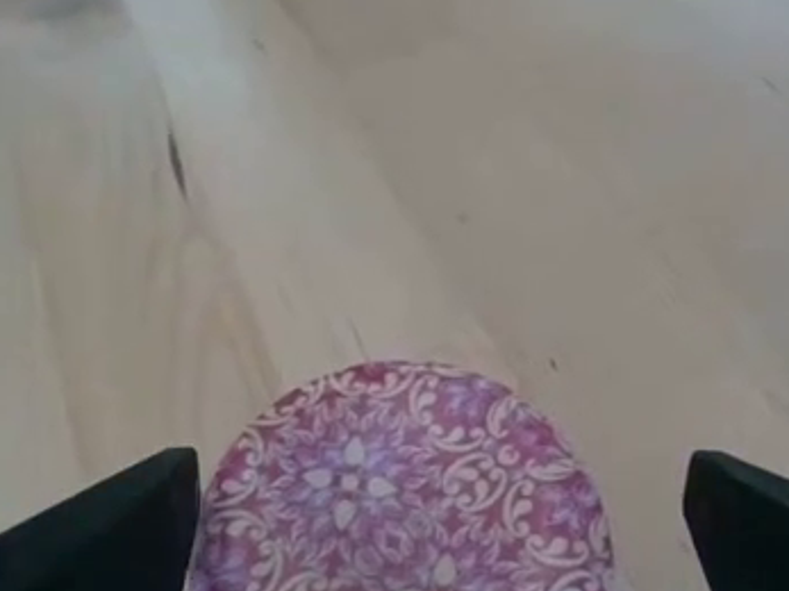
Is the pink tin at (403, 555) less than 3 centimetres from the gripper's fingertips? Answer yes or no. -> Yes
